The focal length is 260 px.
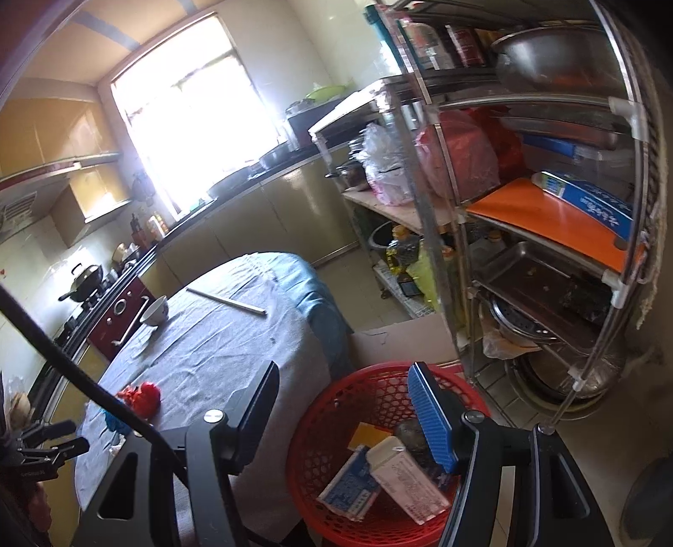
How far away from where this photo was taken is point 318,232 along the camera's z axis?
1722 mm

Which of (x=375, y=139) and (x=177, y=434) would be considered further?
(x=375, y=139)

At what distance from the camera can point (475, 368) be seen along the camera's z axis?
0.714 metres

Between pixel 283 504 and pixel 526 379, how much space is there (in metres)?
0.616

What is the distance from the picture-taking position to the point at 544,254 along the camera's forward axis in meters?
0.443

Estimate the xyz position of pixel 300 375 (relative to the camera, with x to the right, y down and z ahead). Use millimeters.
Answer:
(-45, 125, 301)

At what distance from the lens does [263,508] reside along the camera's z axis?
0.619 ft

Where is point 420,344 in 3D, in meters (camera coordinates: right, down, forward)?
(0.164, 0.136, 0.476)

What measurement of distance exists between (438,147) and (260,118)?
203.4 centimetres

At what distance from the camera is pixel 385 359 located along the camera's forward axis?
48.3cm

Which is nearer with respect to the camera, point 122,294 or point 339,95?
point 122,294

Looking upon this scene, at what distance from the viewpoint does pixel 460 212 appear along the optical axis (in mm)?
419

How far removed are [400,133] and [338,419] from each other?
0.458m

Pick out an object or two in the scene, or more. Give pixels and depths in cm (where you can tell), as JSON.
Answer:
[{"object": "red wrapper", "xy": [142, 396], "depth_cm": 33.0}, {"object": "white box", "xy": [409, 485], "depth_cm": 20.9}, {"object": "blue box", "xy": [350, 485], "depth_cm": 21.7}, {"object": "red mesh basket", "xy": [320, 404]}, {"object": "white bowl", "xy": [155, 311], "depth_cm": 62.9}, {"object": "flat cardboard sheet", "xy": [405, 341], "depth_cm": 49.9}]

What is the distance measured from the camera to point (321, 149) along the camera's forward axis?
977mm

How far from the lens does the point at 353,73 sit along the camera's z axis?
1364 millimetres

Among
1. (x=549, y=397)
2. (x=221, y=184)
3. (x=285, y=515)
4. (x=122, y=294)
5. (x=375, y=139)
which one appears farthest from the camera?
(x=221, y=184)

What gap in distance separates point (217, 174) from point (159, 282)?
1083mm
